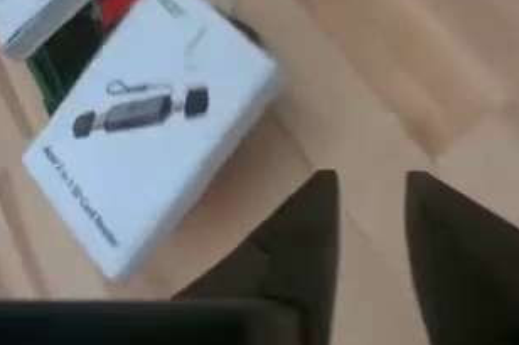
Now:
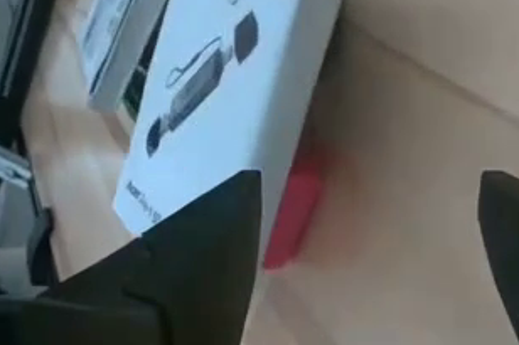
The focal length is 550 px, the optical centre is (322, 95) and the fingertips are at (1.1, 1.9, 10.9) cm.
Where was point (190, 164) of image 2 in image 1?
[120, 165]
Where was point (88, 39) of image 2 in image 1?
out of view
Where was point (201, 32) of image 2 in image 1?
[151, 69]
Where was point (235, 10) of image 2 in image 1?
[190, 75]
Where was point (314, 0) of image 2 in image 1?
[254, 106]
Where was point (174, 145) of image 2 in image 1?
[104, 142]
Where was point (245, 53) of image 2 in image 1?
[192, 113]
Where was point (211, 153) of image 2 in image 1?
[143, 168]
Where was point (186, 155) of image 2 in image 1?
[116, 156]
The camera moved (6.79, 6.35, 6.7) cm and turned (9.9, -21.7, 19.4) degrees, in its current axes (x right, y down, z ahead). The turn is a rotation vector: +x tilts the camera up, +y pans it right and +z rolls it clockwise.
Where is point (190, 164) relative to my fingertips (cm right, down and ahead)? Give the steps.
In image 1: (120, 165)
Lens distortion: small
Without the rotation = (120, 165) rotated by (-9.9, 21.7, -19.4) degrees = (379, 286)
Parallax in x = 379 - 190 = 189 px
Pixels from centre = 379 - 322 = 57 px
Depth = (focal length * move right - pixels from centre * move ahead) / parallax = (550 * 6.79 - 57 * 6.7) / 189 = (3734.5 - 381.9) / 189 = 3352.6 / 189 = 17.7 cm
Right of the camera = (x - centre x) * depth / focal length = (190 - 322) * 17.7 / 550 = -4.2 cm
Down from the camera = (y - centre y) * depth / focal length = (164 - 95) * 17.7 / 550 = 2.2 cm
Offset = (right, down, depth) - fingertips = (-4.2, 2.2, 17.7) - (1.1, 1.9, 10.9) = (-5.3, 0.3, 6.8) cm
Between the fingers? no
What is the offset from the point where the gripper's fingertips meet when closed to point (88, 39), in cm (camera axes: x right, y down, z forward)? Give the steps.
In image 1: out of view, so can't triangulate
Estimated depth: about 31.2 cm
Right of the camera = (x - centre x) * depth / focal length = (88 - 322) * 31.2 / 550 = -13.3 cm
Down from the camera = (y - centre y) * depth / focal length = (39 - 95) * 31.2 / 550 = -3.2 cm
Offset = (right, down, depth) - fingertips = (-13.3, -3.2, 31.2) - (1.1, 1.9, 10.9) = (-14.4, -5.1, 20.3) cm
Between the fingers? no
